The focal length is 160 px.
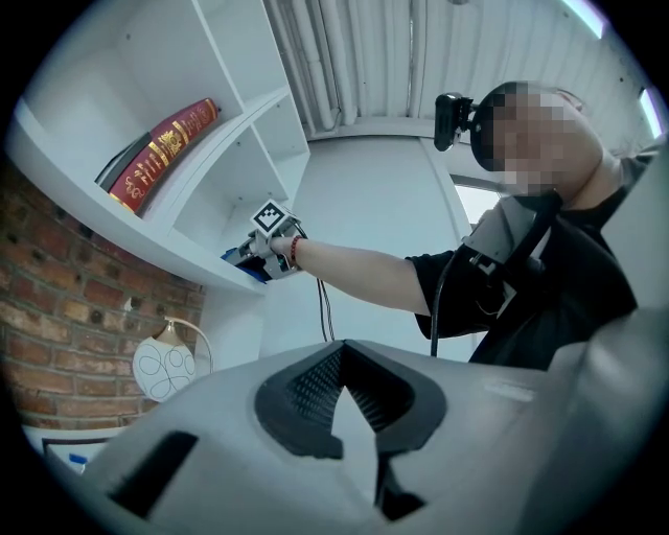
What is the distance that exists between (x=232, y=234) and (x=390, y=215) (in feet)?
2.49

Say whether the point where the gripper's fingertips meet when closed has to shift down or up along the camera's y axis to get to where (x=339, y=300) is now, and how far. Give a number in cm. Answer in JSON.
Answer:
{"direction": "down", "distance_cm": 9.6}

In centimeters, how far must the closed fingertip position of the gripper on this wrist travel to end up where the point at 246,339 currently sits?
37.8

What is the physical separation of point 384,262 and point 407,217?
66.8cm

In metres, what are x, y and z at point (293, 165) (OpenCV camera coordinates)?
(-0.185, -0.422, 0.585)

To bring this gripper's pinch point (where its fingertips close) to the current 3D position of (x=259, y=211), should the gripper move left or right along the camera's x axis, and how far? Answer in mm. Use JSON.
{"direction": "left", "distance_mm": 173}

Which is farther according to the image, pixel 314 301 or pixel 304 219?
pixel 304 219

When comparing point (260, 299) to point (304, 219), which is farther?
point (304, 219)

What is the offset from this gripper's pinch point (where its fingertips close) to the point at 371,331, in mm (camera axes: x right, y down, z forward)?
(131, 216, 508)

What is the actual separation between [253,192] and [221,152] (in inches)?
10.57

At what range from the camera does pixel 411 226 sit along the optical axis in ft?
2.59

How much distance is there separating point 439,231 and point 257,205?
86.1 centimetres

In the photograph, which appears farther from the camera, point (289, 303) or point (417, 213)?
point (417, 213)

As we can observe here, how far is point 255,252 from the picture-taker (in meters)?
0.32

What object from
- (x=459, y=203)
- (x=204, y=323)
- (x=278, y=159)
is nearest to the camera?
(x=204, y=323)

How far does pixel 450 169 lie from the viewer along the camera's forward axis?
1270mm

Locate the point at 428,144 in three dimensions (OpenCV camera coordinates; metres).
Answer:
(0.788, -1.066, 1.072)

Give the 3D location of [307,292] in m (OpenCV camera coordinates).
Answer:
(-0.139, 0.120, 0.726)

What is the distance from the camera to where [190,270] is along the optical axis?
242 mm

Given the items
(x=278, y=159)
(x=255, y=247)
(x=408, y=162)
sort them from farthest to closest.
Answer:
(x=408, y=162)
(x=278, y=159)
(x=255, y=247)

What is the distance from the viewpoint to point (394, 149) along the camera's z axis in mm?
1089

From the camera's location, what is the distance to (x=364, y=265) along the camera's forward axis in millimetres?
280

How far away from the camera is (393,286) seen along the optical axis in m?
0.26

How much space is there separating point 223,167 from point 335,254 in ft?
1.43

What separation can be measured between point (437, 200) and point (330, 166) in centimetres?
78.7

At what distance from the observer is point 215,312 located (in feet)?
1.31

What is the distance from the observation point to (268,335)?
2.203 feet
